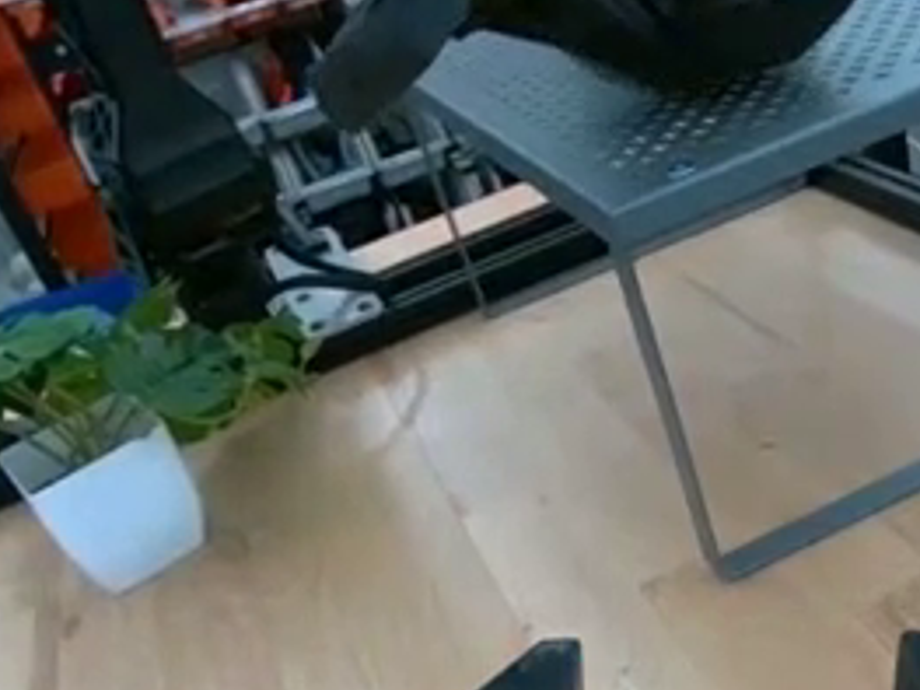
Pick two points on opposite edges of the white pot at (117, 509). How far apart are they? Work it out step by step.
Real size: about 6.6 cm
Edges: (48, 531), (180, 451)
Apparent size = sqrt((180 - 48)^2 + (531 - 451)^2) = 154 px
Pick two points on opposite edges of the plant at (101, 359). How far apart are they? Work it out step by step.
Real size: about 6.5 cm
Edges: (94, 309), (115, 448)
Apparent size = sqrt((115 - 94)^2 + (448 - 309)^2) = 141 px
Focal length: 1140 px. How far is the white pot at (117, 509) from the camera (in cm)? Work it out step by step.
Distance = focal length * real size / apparent size = 1140 * 6.6 / 154 = 48.9 cm
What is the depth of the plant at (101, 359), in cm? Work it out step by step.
Distance = focal length * real size / apparent size = 1140 * 6.5 / 141 = 52.6 cm
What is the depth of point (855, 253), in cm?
63.7
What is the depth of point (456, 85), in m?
0.53
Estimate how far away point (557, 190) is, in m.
0.40
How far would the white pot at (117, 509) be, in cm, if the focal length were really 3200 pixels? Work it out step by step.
Distance = focal length * real size / apparent size = 3200 * 6.6 / 154 = 137.1 cm
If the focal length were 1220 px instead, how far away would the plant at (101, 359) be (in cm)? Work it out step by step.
Distance = focal length * real size / apparent size = 1220 * 6.5 / 141 = 56.2 cm
